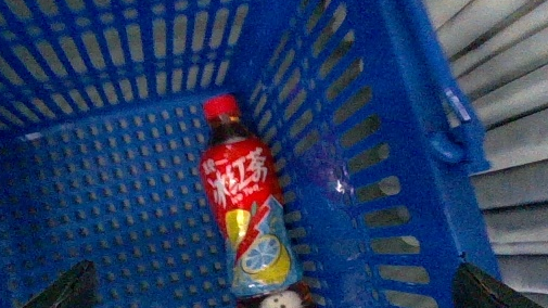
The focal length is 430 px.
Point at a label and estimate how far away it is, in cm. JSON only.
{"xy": [238, 170], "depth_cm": 34.9}
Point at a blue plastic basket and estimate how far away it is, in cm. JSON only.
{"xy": [59, 46], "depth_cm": 28.4}
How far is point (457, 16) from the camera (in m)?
0.29
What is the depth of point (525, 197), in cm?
26.5
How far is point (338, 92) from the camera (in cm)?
25.7
